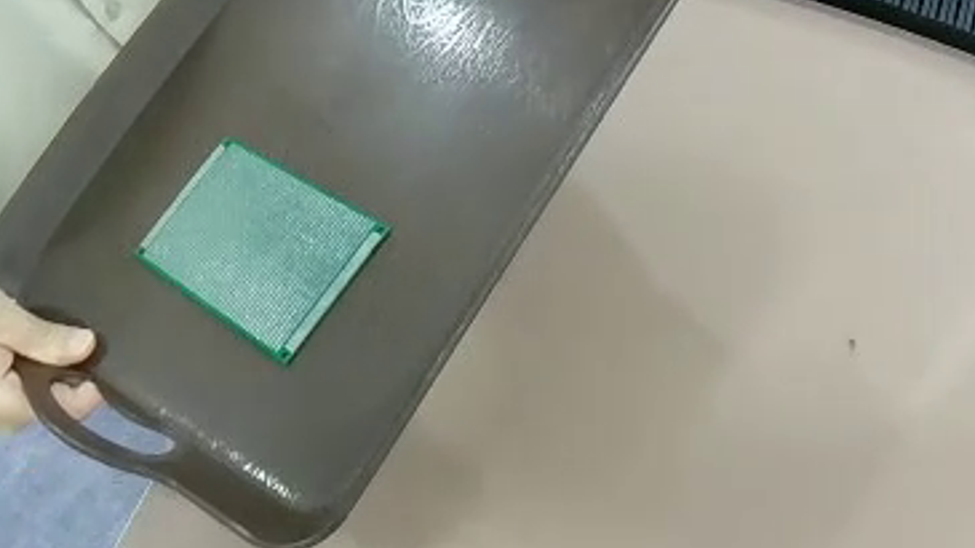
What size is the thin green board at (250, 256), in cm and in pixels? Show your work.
Real size ≈ 9.0 cm
Edges: (210, 312), (307, 181)
Size in pixels = sqrt((307 - 210)^2 + (312 - 181)^2) = 163 px
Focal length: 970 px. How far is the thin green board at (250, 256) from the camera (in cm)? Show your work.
Depth = focal length * real size / size in pixels = 970 * 9.0 / 163 = 53.6 cm
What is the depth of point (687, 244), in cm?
65.6
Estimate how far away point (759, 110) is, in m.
0.688
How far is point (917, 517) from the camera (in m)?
0.556
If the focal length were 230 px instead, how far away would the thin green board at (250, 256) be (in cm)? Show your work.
Depth = focal length * real size / size in pixels = 230 * 9.0 / 163 = 12.7 cm
